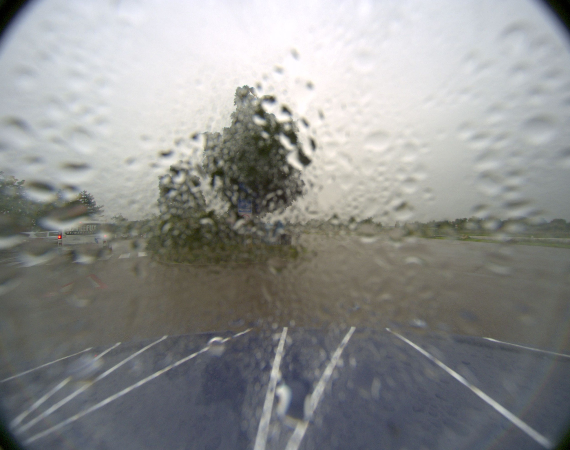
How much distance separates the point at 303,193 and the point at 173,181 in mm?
13784

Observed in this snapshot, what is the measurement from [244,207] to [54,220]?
44873 mm

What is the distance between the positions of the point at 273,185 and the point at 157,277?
17.8 ft

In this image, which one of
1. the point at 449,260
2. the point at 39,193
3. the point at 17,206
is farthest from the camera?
the point at 39,193

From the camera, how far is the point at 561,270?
685 cm

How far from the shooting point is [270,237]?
1353 centimetres

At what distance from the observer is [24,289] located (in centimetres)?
558

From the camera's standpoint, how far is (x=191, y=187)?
54.4 ft

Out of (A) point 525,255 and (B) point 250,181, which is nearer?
(B) point 250,181

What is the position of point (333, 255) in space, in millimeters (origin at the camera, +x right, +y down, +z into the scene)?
(2557, 1533, 10825)

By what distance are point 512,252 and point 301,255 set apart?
12.1m

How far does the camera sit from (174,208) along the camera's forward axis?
16.1 m

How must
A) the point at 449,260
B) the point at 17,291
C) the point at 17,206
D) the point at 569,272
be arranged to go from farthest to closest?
the point at 17,206 → the point at 449,260 → the point at 569,272 → the point at 17,291

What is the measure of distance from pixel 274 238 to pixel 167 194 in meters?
9.25

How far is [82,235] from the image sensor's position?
40.8 feet

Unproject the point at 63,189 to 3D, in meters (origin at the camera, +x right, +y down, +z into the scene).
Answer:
(-51.32, -8.67, 46.08)

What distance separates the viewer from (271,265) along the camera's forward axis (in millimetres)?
7638

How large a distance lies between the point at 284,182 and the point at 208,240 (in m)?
6.22

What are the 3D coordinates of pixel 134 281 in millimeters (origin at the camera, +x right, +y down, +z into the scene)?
(-4673, 1675, 6162)

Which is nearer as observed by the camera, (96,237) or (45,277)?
(45,277)

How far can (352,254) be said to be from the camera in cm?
1113

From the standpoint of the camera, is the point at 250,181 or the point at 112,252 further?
the point at 112,252

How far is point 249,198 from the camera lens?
855 centimetres
